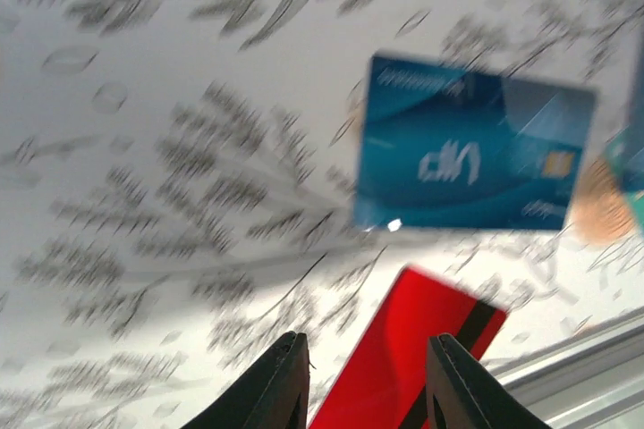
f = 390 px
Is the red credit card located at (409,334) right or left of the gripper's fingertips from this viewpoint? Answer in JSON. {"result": "right"}
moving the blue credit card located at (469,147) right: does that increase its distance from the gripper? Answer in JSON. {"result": true}
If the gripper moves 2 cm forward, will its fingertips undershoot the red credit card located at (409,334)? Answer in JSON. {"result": true}
